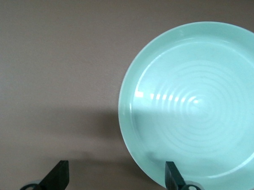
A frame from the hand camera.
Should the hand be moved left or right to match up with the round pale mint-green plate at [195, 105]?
Right.
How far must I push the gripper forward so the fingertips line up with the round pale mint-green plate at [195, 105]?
2.7 cm.
